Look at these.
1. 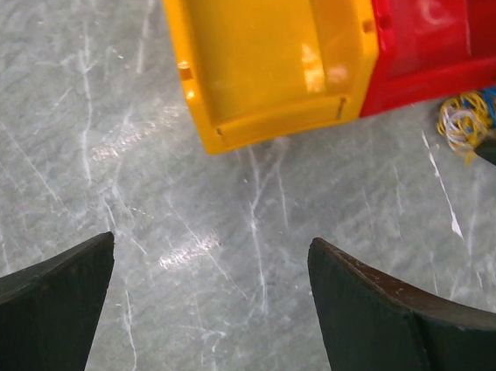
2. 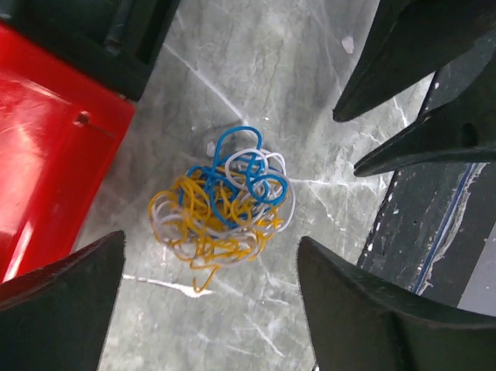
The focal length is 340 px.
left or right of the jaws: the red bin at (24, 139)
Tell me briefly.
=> Measured against the claw, the red bin at (24, 139) lies left.
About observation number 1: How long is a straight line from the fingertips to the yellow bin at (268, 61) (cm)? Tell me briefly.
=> The yellow bin at (268, 61) is located 19.0 centimetres from the end effector's fingertips.
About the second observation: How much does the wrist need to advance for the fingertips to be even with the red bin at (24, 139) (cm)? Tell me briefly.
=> The gripper's remaining advance to be level with the red bin at (24, 139) is 4.4 centimetres.
